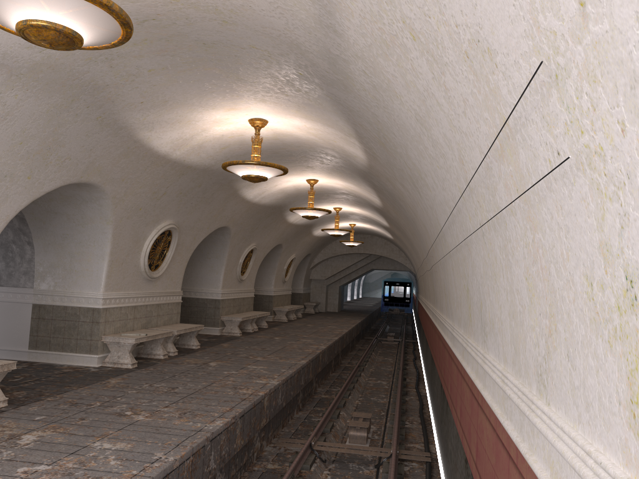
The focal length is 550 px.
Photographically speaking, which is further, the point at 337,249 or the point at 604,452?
the point at 337,249

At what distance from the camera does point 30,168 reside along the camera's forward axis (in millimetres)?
6732

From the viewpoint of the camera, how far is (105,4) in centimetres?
338

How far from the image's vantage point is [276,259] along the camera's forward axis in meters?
20.9

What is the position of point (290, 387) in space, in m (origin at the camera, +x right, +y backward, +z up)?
(-0.50, -9.57, -2.55)

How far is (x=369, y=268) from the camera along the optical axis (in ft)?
97.2

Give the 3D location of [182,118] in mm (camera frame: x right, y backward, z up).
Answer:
(-1953, -7892, 1731)

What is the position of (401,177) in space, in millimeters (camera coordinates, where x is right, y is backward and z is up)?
(1048, -7067, 793)

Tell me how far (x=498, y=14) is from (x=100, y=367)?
9133mm

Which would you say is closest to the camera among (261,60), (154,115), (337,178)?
(261,60)

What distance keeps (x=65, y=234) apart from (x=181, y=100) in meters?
3.63

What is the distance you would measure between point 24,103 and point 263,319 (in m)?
12.9

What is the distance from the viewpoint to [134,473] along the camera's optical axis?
14.6 ft

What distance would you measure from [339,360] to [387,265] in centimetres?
1240

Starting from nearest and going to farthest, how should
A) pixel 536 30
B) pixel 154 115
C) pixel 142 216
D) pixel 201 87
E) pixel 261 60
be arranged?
pixel 536 30
pixel 261 60
pixel 201 87
pixel 154 115
pixel 142 216

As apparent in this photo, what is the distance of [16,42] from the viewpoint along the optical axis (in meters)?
5.09

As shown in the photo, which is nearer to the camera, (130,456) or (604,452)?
(604,452)

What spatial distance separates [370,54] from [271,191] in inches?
393

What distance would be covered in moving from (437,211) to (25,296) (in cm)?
757

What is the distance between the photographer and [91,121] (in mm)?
6886

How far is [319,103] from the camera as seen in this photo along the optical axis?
21.9 ft

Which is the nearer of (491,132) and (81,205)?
(491,132)

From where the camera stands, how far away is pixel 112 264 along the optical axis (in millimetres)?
9512
